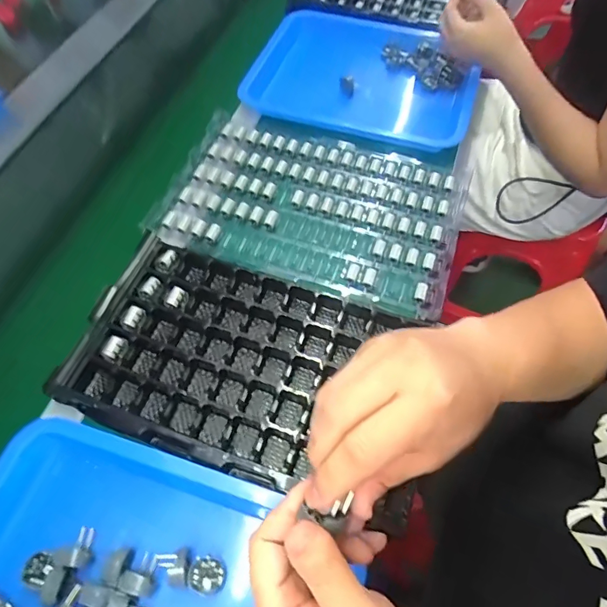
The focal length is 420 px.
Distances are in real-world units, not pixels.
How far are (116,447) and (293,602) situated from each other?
231 mm

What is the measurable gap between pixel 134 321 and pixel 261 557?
0.297m

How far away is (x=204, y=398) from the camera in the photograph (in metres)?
0.402

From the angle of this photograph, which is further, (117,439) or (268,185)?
(268,185)

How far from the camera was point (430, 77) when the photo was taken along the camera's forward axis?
2.195 ft

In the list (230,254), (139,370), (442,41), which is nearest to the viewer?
(139,370)

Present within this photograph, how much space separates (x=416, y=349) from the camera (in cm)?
22.2

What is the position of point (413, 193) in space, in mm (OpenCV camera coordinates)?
(143, -143, 543)

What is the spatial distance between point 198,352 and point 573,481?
0.341 metres

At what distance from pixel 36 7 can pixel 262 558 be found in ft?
4.470

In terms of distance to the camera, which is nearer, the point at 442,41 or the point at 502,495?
the point at 502,495

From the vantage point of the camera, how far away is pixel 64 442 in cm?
39.1

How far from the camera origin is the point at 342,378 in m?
0.236

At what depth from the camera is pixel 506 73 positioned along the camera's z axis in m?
0.600

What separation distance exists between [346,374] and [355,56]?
63.0cm

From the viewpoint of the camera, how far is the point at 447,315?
1.140 meters

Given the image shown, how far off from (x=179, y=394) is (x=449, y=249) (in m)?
0.347

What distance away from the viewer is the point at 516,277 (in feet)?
3.635

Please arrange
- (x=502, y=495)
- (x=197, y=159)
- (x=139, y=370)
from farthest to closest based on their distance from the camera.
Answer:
1. (x=197, y=159)
2. (x=139, y=370)
3. (x=502, y=495)

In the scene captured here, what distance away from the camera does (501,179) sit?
0.768m

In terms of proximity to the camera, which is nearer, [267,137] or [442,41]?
[267,137]

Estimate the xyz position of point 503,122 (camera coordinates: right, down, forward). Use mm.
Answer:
(405, -367, 844)

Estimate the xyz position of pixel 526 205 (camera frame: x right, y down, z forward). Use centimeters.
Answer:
(41.5, -18.3, 77.6)
